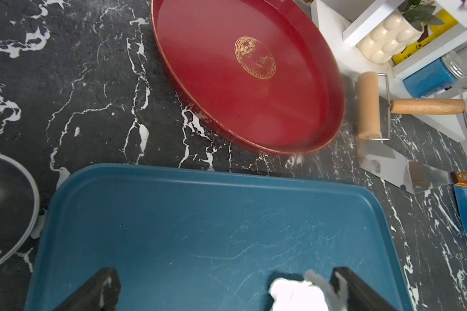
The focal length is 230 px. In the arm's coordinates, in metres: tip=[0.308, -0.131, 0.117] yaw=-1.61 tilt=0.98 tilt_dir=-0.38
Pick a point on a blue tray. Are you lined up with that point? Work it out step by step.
Blue tray: at (198, 235)
Spot straight below the gripper: (168, 271)
Offset right in the picture ≈ 0.024 m
Offset up in the picture ≈ 0.027 m
Picture right, in the arm's axes = (cos(yaw), sin(yaw)) = (cos(-1.61), sin(-1.61)) = (-0.039, -0.999)
Picture up, in the arm's axes = (-sin(yaw), cos(yaw)) = (0.999, -0.039)
Move = offset right × picture right + offset up × picture up = 0.024 × (-0.039, -0.999) + 0.027 × (0.999, -0.039) = (0.026, -0.025) m
Goal = tip + move = (0.308, -0.131) + (0.026, -0.025) = (0.334, -0.156) m
Distance to move = √(0.026² + (-0.025)²) = 0.036 m
Lined up (within 0.02 m)? 0.036 ≥ 0.02, so no
